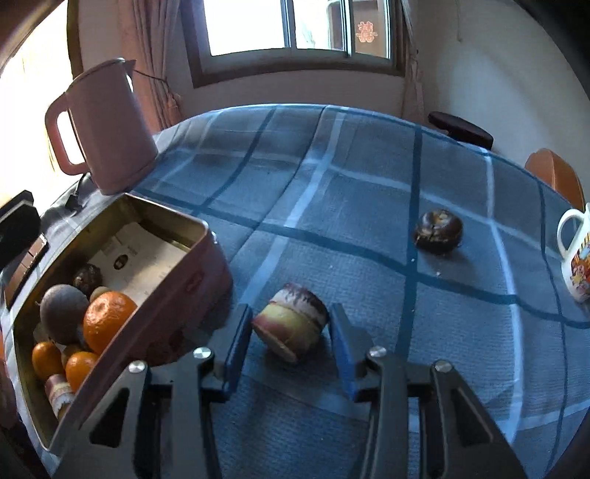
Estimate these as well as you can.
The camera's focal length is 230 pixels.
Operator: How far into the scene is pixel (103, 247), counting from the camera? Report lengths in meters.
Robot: ~0.178 meters.
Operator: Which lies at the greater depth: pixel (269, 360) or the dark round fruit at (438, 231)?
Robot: The dark round fruit at (438, 231).
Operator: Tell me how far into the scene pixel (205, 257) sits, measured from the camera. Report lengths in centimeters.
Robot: ~12.5 centimeters.
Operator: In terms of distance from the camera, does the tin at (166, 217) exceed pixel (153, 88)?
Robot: Nope.
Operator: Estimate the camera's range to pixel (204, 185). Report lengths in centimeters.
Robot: ~25.6 centimeters.
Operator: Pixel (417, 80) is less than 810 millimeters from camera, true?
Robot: Nope.
